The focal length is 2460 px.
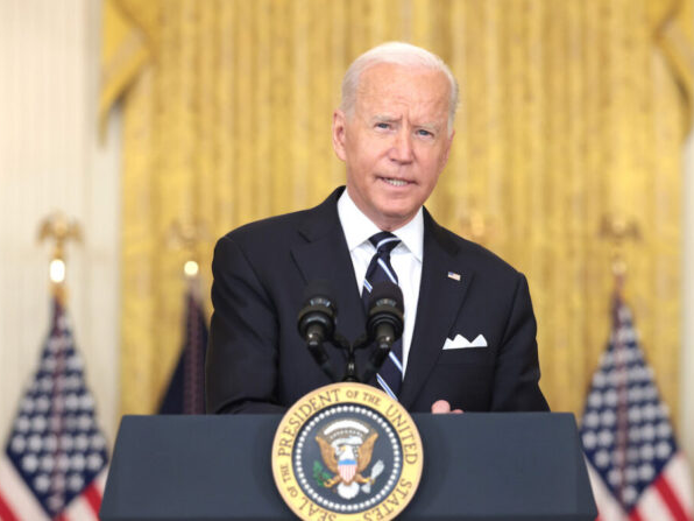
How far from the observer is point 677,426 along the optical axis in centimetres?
1644

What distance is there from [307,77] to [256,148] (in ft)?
2.01

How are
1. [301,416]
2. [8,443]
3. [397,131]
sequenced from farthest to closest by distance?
[8,443] → [397,131] → [301,416]

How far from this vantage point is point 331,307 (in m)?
4.36

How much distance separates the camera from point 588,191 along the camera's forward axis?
16932 millimetres

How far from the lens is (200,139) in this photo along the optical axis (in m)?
16.8

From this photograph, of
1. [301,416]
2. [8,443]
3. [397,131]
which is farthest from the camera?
[8,443]

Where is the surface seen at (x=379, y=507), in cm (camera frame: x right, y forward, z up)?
(5, 394, -40)

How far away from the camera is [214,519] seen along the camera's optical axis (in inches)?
158

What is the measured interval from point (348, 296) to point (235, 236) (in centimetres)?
47

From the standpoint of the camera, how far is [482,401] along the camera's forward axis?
18.4ft

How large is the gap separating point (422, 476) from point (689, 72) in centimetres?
1288

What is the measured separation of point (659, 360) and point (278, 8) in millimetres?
3575

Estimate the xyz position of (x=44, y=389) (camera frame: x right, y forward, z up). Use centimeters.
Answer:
(-190, 1550, -81)

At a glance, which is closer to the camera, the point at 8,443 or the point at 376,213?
the point at 376,213

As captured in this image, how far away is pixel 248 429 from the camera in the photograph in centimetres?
415

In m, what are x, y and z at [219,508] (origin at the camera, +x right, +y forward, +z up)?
(-0.21, 4.02, -0.41)

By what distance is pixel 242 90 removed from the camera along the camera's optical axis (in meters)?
16.9

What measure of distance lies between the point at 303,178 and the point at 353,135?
438 inches

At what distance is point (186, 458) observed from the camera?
162 inches

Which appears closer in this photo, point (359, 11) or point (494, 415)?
point (494, 415)

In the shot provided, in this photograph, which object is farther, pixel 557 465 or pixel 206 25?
pixel 206 25

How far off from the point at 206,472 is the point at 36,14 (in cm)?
1297
